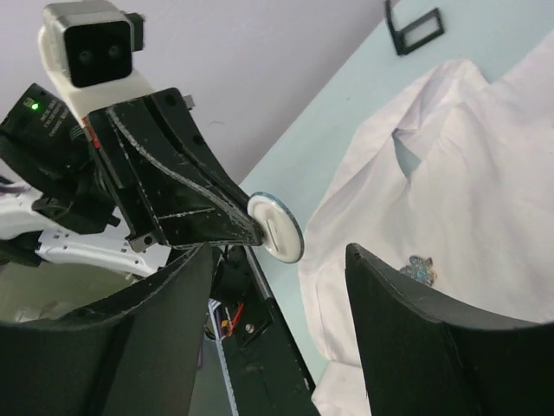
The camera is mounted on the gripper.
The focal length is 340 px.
Input: Where in the image do you see a brooch, and how far from the camera (in inches)?
Output: (275, 227), 7.1 inches
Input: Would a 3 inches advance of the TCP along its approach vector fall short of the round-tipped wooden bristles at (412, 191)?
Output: Not in the image
Input: Does the small glittery ornament at (421, 269) lie on the left-hand or right-hand side of the gripper?
Output: right
